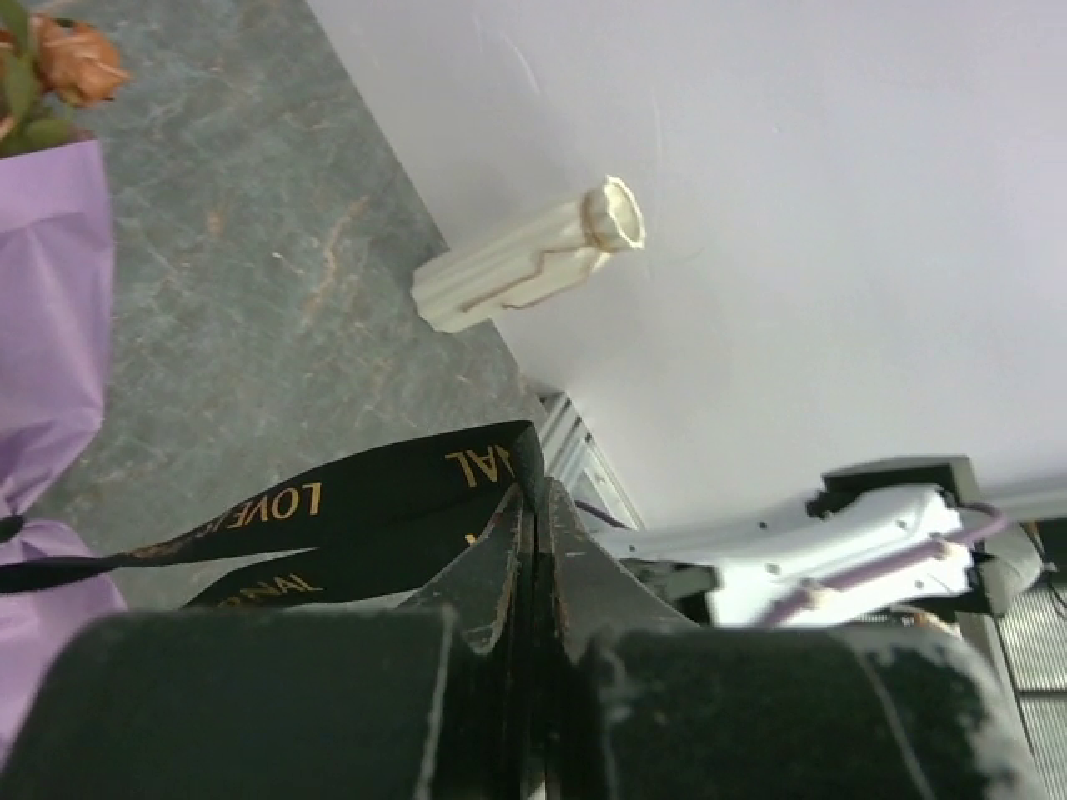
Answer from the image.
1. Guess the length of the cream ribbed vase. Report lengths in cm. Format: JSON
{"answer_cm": 24.8}
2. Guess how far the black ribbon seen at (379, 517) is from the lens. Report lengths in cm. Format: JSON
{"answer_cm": 17.5}
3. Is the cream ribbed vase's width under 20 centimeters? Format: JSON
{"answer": true}
